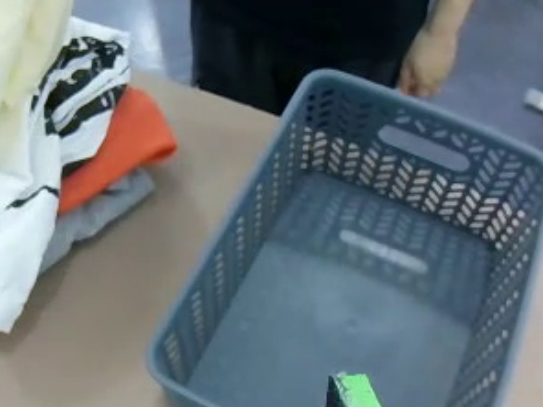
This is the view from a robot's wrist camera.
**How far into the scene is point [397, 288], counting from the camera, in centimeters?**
58.4 cm

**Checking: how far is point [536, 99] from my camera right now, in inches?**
78.0 in

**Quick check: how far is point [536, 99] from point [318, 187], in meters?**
1.588 m

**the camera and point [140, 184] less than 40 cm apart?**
No

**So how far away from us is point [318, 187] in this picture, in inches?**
25.2 in

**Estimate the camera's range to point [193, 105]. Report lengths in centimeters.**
69.3 cm

